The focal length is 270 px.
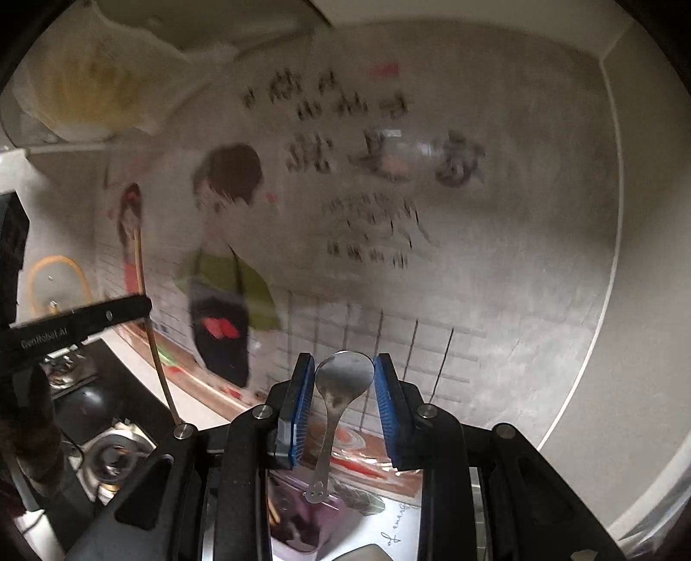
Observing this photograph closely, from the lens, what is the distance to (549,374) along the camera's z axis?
0.234m

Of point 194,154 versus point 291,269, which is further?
point 194,154

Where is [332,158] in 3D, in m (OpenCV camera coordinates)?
(-0.013, -0.155, 0.278)

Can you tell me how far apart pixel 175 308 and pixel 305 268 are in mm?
344

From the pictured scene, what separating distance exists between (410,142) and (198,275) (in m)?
0.388

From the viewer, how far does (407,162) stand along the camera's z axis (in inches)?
9.79

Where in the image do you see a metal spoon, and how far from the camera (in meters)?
(340, 388), 0.128 meters

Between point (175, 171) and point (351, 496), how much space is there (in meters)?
0.655

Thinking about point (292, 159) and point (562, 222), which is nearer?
point (562, 222)

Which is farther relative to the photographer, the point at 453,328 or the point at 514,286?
the point at 453,328

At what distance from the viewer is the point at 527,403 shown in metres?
0.251

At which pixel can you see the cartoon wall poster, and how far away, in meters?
(225, 276), 0.387 meters

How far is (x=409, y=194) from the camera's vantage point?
257 mm

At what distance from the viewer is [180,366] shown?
1.714 feet

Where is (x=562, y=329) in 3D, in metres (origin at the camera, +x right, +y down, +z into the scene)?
(0.243, 0.040, 0.220)

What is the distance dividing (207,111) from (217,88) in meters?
0.047

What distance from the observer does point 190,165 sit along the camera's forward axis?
14.62 inches

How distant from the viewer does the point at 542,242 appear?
8.38 inches

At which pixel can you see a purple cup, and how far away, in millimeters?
(302, 518), 255 millimeters

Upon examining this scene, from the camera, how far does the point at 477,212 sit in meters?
0.235
